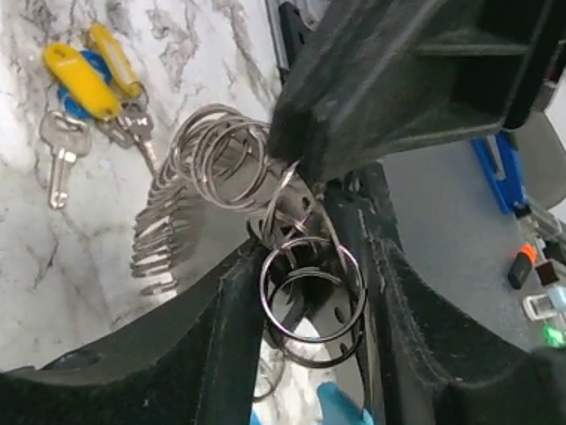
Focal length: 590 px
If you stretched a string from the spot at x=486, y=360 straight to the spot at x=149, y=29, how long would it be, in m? 0.361m
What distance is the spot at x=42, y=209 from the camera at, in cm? 27.0cm
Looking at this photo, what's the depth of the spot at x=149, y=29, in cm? 38.5cm
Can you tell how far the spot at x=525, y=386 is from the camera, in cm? 3.2cm
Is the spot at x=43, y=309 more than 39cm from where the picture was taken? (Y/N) N
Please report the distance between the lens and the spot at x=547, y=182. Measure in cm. 143.2cm
